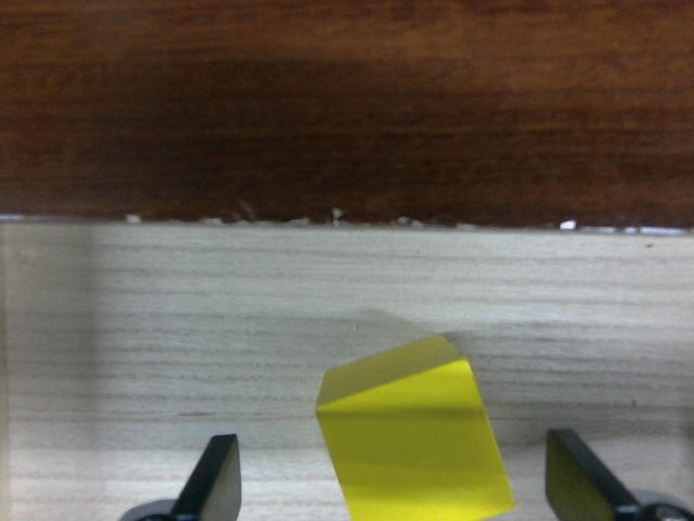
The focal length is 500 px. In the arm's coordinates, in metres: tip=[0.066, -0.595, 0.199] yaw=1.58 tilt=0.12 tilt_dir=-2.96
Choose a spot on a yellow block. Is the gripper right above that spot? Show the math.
Yellow block: at (418, 440)
Where the gripper would land: (388, 442)
Offset right in the picture ≈ 0.007 m
Offset up in the picture ≈ 0.007 m
Picture right, in the arm's axes = (cos(yaw), sin(yaw)) = (cos(1.58), sin(1.58)) = (-0.009, 1.000)
Picture up, in the arm's axes = (-sin(yaw), cos(yaw)) = (-1.000, -0.009)
Move = offset right * picture right + offset up * picture up = 0.007 * (-0.009, 1.000) + 0.007 * (-1.000, -0.009) = (-0.007, 0.007) m
Goal = tip + move = (0.066, -0.595) + (-0.007, 0.007) = (0.059, -0.588) m
Distance to move = sqrt((-0.007)^2 + 0.007^2) = 0.010 m
Lined up (within 0.02 m)? 0.010 < 0.02, so yes
